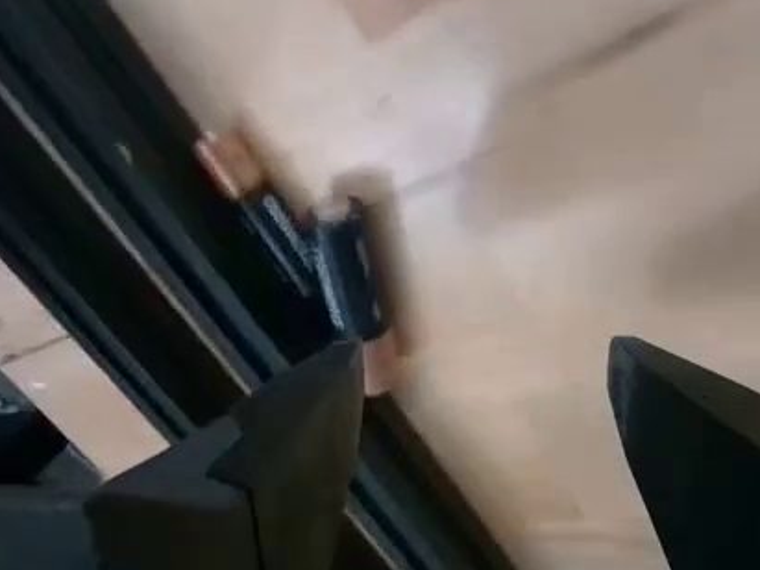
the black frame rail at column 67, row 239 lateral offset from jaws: 4.3 in left.
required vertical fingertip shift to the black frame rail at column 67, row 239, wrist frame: 0.3 in up.
